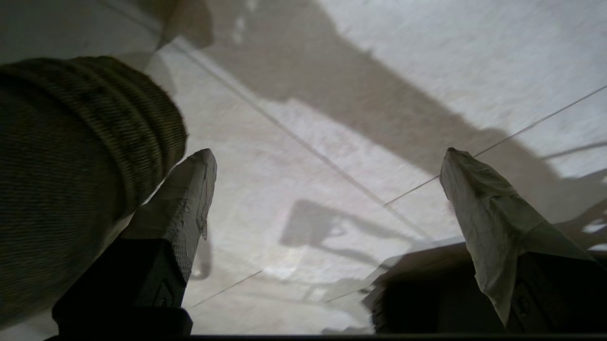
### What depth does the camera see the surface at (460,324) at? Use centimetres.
Estimated at 53 centimetres.

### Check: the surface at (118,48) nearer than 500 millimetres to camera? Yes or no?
Yes.

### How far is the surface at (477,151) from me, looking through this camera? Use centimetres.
Close to 41 centimetres.

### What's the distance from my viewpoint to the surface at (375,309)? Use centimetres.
Approximately 63 centimetres.

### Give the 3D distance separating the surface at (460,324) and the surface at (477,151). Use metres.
It comes to 0.32 metres.

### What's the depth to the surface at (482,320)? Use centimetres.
The depth is 51 centimetres.

